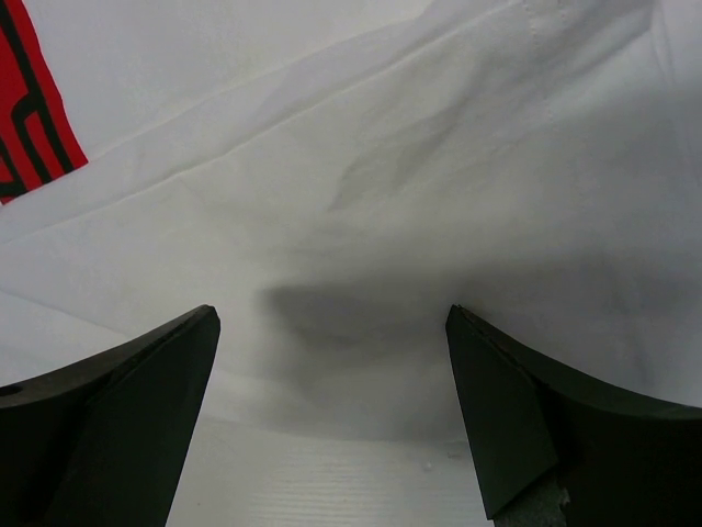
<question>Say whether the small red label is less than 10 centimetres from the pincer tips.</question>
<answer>No</answer>
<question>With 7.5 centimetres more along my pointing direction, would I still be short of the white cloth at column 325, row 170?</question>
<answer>No</answer>
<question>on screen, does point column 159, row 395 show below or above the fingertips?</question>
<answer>Below</answer>
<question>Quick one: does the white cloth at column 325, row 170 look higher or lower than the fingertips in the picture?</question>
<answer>Higher</answer>
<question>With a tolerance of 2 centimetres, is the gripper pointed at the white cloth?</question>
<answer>No</answer>
